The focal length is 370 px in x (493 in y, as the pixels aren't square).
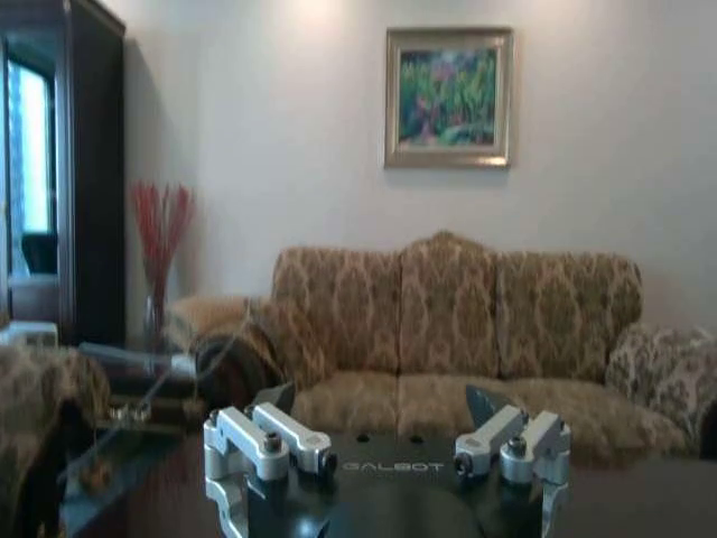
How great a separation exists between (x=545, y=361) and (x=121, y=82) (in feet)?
9.597

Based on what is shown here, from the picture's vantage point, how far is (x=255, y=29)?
2384 millimetres

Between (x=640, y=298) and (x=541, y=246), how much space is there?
544 millimetres

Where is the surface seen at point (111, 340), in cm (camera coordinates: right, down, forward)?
(-164.4, 32.9, 235.5)

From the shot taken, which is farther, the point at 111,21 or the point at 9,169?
the point at 111,21

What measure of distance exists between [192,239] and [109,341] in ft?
2.338

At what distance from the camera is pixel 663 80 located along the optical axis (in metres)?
2.159

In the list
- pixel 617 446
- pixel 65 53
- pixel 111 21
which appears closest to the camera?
pixel 617 446

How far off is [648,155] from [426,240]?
1.397 m

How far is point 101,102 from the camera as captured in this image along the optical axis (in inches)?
89.08

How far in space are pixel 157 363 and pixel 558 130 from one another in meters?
2.435

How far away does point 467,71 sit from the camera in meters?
2.232

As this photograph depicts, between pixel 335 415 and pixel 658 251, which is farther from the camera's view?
pixel 658 251

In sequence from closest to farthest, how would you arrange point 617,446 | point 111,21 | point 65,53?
point 617,446, point 65,53, point 111,21

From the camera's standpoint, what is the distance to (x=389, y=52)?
226.5cm

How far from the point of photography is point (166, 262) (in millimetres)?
2323

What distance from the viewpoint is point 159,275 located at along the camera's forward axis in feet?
7.494

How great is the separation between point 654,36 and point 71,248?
3563 millimetres

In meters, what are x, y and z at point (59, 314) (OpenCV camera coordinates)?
(-1.751, 0.179, 2.080)

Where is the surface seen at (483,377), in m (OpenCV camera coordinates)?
(0.625, 0.405, 1.882)

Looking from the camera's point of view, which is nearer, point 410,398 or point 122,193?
point 410,398

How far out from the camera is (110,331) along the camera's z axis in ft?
7.694

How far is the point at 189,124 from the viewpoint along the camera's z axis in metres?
2.432
